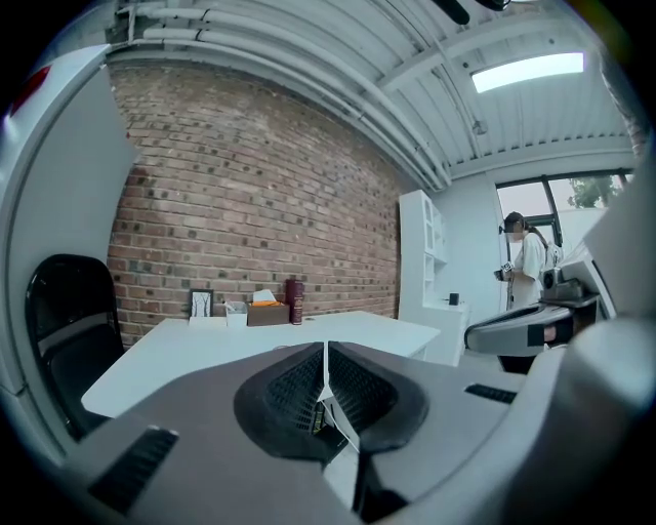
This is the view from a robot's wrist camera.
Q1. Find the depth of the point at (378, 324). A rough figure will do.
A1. 83 cm

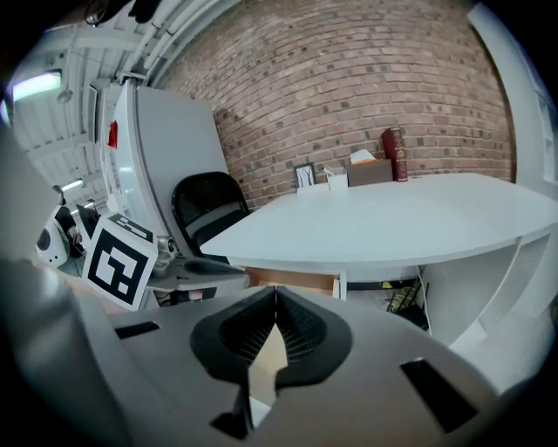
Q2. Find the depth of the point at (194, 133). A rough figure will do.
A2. 58 cm

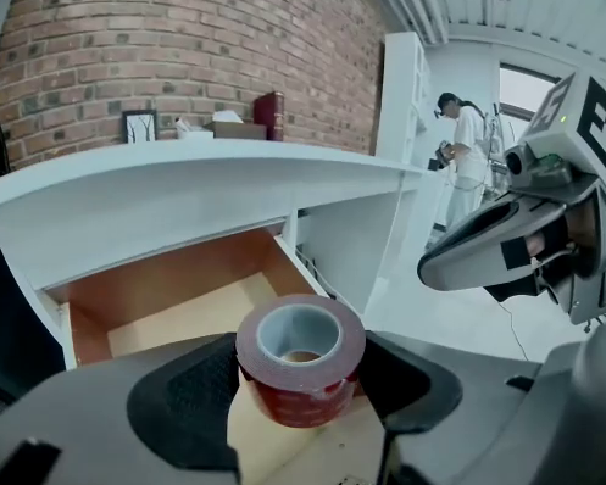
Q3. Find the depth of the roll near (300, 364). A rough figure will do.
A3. 7 cm

